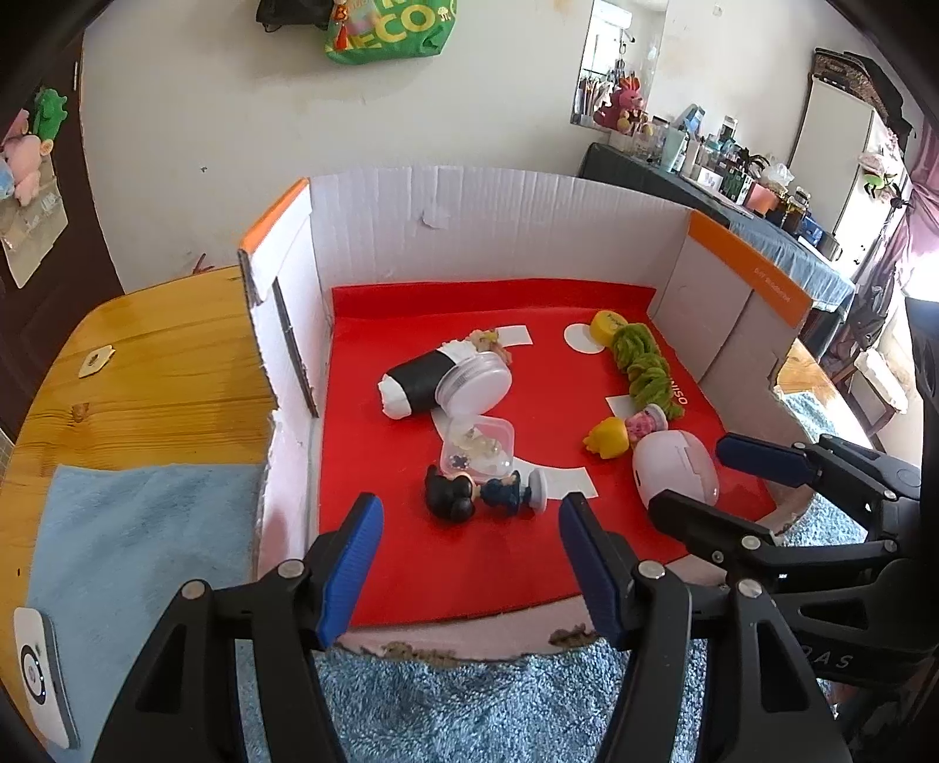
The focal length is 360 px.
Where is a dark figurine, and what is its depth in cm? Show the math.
Location: (448, 499)
Endpoints: (425, 488), (472, 502)
Size in the image = √((472 − 425)² + (502 − 488)²) = 49 px
Real size ≈ 2.1 cm
Depth = focal length × real size ÷ size in the image = 360 × 2.1 ÷ 49 = 15.4 cm
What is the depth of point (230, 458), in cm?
17.3
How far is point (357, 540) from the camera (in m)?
0.092
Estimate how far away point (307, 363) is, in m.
0.175
